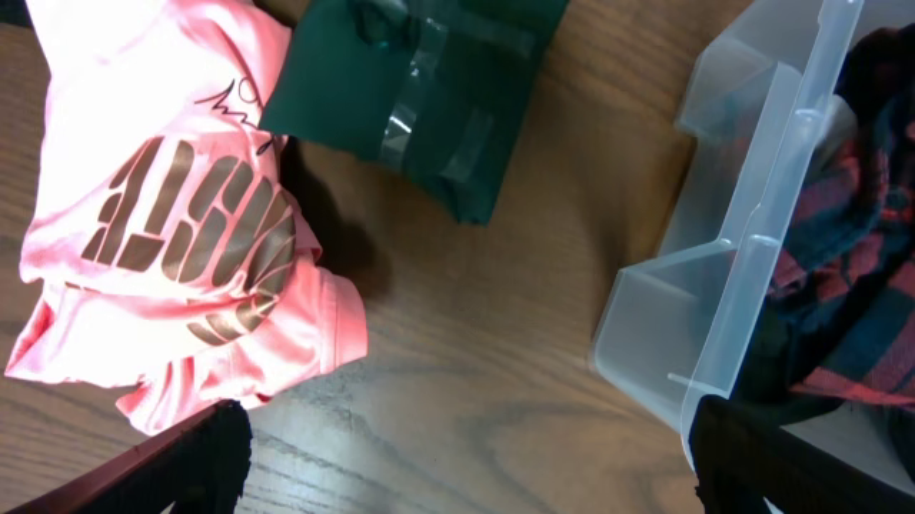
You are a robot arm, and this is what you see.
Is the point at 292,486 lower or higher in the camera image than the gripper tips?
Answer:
lower
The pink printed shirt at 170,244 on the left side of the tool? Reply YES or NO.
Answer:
YES
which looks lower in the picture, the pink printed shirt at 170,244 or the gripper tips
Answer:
the gripper tips
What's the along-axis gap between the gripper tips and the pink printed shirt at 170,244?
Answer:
4.6 in
